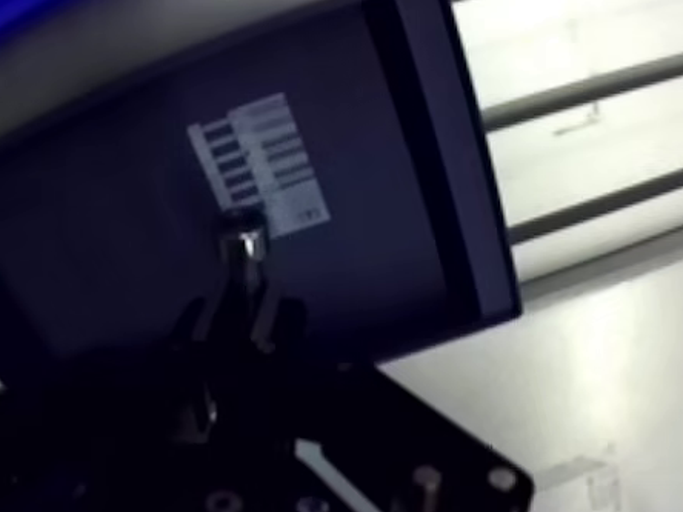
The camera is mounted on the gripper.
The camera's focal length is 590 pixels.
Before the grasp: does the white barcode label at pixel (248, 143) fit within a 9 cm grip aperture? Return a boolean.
true
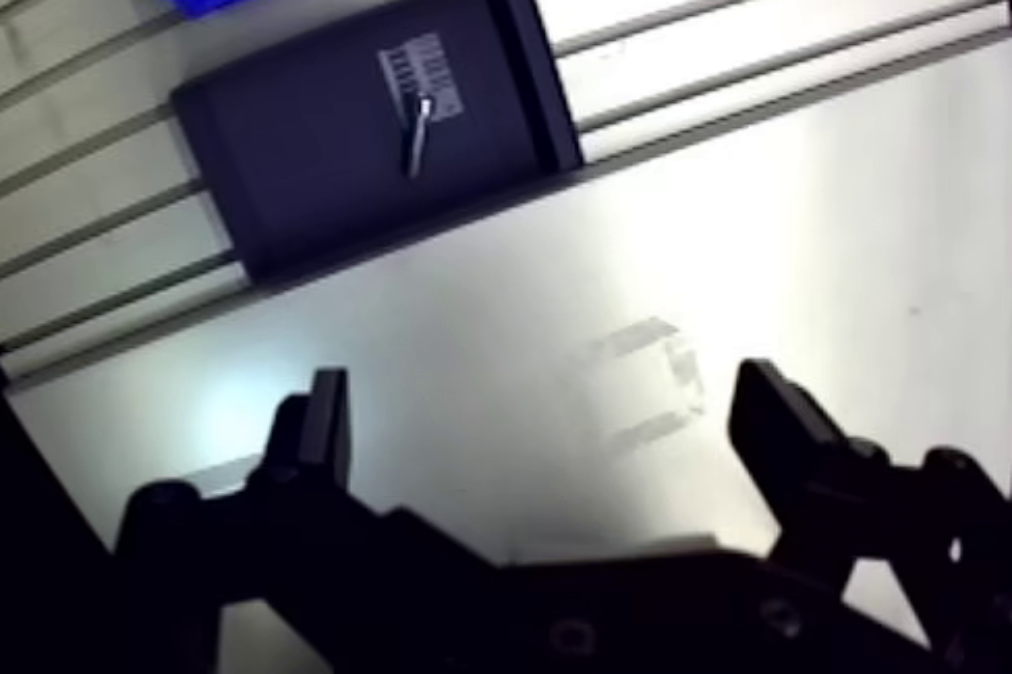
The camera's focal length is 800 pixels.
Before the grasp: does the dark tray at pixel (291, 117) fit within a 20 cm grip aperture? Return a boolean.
true
